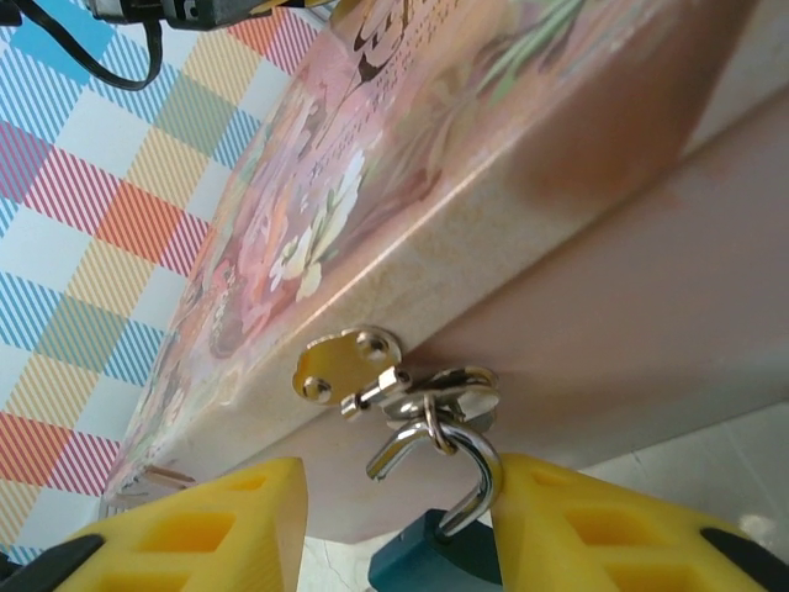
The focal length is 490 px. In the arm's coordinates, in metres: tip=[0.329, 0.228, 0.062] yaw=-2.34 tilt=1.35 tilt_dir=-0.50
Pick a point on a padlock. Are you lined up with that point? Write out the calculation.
Padlock: at (425, 570)
Going straight down, the gripper lands at: (396, 480)
Gap right in the image ≈ -0.005 m (as if seen from straight overhead; perspective puts the point's pixel right of the landing spot)
Gap up in the image ≈ -0.013 m
Image right, in the arm's axes = (cos(yaw), sin(yaw)) = (cos(-2.34), sin(-2.34)) = (-0.696, -0.718)
Image up, in the arm's axes = (-sin(yaw), cos(yaw)) = (0.718, -0.696)
Move = gap right × image right + gap up × image up = -0.005 × (-0.696, -0.718) + (-0.013) × (0.718, -0.696) = (-0.006, 0.013) m
Goal = tip + move = (0.329, 0.228) + (-0.006, 0.013) = (0.323, 0.241) m
Length of the move = √((-0.006)² + 0.013²) = 0.014 m
Lined up (within 0.02 m)? 0.014 < 0.02, so yes
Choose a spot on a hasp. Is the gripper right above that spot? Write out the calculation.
Hasp: at (339, 368)
Going straight down, the gripper lands at: (396, 480)
Gap right in the image ≈ 0.018 m (as if seen from straight overhead; perspective puts the point's pixel left of the landing spot)
Gap up in the image ≈ 0.005 m
Image right, in the arm's axes = (cos(yaw), sin(yaw)) = (cos(-2.34), sin(-2.34)) = (-0.696, -0.718)
Image up, in the arm's axes = (-sin(yaw), cos(yaw)) = (0.718, -0.696)
Move = gap right × image right + gap up × image up = 0.018 × (-0.696, -0.718) + 0.005 × (0.718, -0.696) = (-0.009, -0.016) m
Goal = tip + move = (0.329, 0.228) + (-0.009, -0.016) = (0.320, 0.212) m
Length of the move = √((-0.009)² + (-0.016)²) = 0.018 m
Lined up (within 0.02 m)? 0.018 < 0.02, so yes
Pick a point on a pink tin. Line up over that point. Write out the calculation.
Pink tin: at (493, 148)
Going straight down, the gripper lands at: (396, 480)
Gap right in the image ≈ 0.058 m
Gap up in the image ≈ 0.006 m
Image right, in the arm's axes = (cos(yaw), sin(yaw)) = (cos(-2.34), sin(-2.34)) = (-0.696, -0.718)
Image up, in the arm's axes = (-sin(yaw), cos(yaw)) = (0.718, -0.696)
Move = gap right × image right + gap up × image up = 0.058 × (-0.696, -0.718) + 0.006 × (0.718, -0.696) = (-0.036, -0.046) m
Goal = tip + move = (0.329, 0.228) + (-0.036, -0.046) = (0.293, 0.182) m
Length of the move = √((-0.036)² + (-0.046)²) = 0.058 m
Lined up to begin with (within 0.02 m)? 0.058 ≥ 0.02, so no
